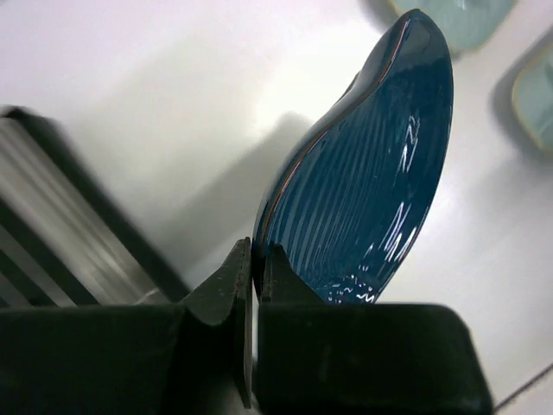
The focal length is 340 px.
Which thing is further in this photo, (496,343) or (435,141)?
(496,343)

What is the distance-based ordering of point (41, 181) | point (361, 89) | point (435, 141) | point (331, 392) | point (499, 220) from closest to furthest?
point (331, 392), point (361, 89), point (435, 141), point (41, 181), point (499, 220)

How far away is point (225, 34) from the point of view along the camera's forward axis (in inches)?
12.94

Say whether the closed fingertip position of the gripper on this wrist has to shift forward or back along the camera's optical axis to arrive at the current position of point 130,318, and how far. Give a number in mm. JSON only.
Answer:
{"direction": "back", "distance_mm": 116}

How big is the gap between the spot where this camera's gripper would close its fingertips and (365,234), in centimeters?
7.0

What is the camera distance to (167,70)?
0.329 m

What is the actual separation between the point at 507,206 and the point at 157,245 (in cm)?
39.3

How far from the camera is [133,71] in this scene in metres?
0.326

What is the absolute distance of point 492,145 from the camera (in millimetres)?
372

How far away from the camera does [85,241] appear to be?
0.293 meters

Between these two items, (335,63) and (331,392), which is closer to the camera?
(331,392)

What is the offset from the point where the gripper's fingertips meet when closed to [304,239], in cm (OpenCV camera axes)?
(1.9, -0.4, 1.5)

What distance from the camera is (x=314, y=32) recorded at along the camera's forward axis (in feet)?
1.102

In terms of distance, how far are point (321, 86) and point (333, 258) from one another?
22.1cm

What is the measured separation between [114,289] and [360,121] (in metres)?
0.260

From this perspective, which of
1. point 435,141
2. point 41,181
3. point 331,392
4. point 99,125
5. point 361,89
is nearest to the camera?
point 331,392

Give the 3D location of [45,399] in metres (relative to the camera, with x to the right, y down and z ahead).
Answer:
(-0.020, 0.017, 0.029)

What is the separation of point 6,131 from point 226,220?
201mm

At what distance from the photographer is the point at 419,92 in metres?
0.171

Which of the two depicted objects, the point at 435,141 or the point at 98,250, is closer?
the point at 435,141

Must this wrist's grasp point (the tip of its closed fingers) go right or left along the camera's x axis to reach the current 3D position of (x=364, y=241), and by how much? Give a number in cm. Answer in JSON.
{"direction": "right", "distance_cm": 5.5}

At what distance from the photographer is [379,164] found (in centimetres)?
17.8

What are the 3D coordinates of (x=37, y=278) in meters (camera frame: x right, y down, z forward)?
(-0.213, 0.062, 0.295)

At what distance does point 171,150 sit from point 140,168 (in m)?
0.036

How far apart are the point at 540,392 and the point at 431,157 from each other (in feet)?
1.372

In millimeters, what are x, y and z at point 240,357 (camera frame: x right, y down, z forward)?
(-9, 35, 78)

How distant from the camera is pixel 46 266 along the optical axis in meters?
0.294
